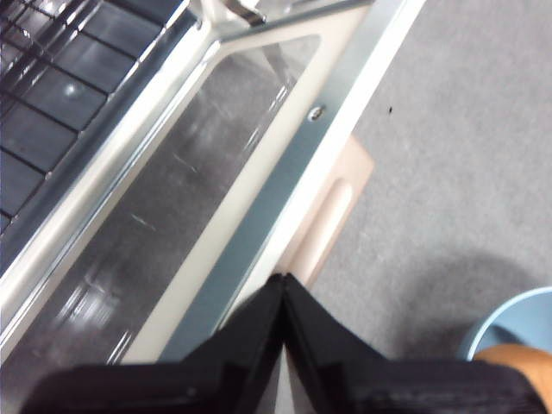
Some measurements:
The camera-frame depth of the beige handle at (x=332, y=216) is 15cm.
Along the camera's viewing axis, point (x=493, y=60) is 32cm out.
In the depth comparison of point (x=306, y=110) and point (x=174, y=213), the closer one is point (x=306, y=110).
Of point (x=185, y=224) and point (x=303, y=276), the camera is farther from point (x=185, y=224).
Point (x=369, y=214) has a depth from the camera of 28cm.
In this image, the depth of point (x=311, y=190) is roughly 12cm.
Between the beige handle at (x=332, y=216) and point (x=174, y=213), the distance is 16cm.
